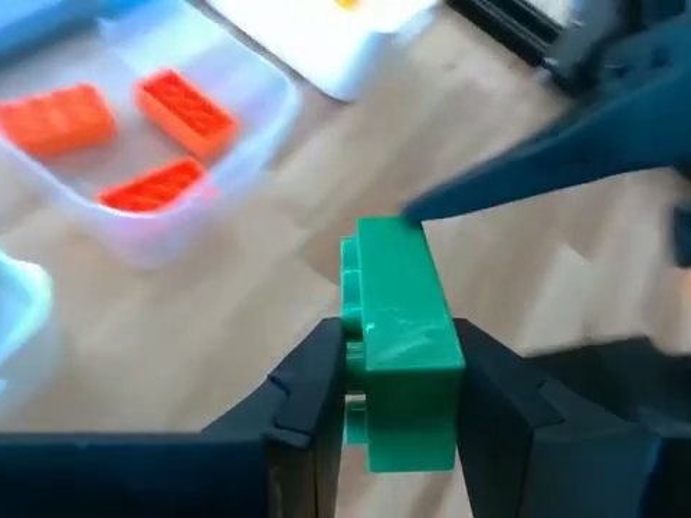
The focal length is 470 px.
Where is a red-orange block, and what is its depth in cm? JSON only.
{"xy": [144, 194], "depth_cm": 28.7}
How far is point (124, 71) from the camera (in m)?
0.353
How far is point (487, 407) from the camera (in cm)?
7.4
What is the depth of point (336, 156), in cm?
38.0
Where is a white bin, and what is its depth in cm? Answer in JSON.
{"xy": [154, 36], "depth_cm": 37.6}
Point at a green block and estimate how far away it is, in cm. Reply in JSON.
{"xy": [403, 366], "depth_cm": 8.6}
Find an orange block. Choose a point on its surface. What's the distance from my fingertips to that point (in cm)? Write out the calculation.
Where the fingertips would meet: at (397, 345), depth ~ 11.0 cm
Orange block: at (52, 123), depth ~ 29.1 cm
Ahead = object depth - fingertip depth = 29.1 - 11.0 = 18.1 cm
Right of the fingertips ~ -20.0 cm
Down from the fingertips ~ -10.7 cm
Total distance = sqrt(ahead**2 + right**2 + down**2) = sqrt(18.1**2 + (-20.0)**2 + (-10.7)**2) = 29.0 cm
